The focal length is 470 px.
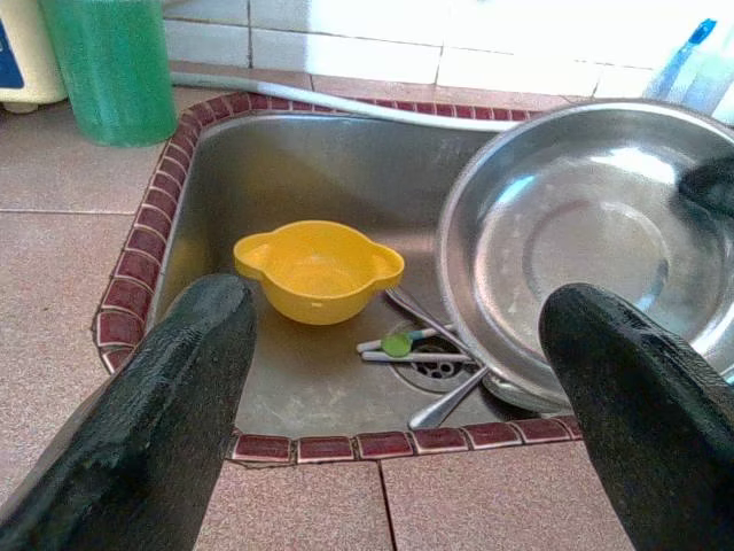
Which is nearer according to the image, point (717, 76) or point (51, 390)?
point (51, 390)

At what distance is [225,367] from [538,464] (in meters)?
0.116

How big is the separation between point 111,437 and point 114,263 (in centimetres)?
17.4

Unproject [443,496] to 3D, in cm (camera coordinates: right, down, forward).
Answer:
(2.2, 6.7, 14.0)

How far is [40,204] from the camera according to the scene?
0.766 ft

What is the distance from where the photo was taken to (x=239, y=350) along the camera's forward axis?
0.296 feet

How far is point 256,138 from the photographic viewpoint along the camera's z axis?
0.387 meters

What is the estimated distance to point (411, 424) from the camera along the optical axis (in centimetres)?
34.7

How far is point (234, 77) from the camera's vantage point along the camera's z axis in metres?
0.387

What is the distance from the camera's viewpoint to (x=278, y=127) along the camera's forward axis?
39.6 centimetres

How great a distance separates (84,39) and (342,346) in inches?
10.68

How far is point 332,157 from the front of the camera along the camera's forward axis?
0.427 metres

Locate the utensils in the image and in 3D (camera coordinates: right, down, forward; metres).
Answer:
(421, 357), at (0.044, 0.070, 0.394)

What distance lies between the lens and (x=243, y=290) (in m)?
0.095

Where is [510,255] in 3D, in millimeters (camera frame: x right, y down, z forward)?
(81, -11, 265)

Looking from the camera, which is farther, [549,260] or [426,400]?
[426,400]
